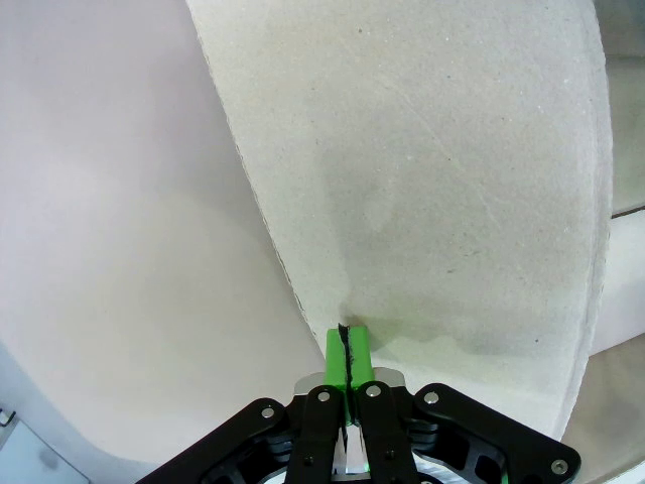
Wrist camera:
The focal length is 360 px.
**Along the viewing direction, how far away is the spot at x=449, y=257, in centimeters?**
11.9 cm

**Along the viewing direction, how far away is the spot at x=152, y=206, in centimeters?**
19.5 cm

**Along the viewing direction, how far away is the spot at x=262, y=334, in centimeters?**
23.6 cm

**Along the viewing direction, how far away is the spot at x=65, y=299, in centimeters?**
23.9 cm

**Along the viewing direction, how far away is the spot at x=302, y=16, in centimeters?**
9.4 cm

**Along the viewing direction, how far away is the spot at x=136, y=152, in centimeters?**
17.9 cm

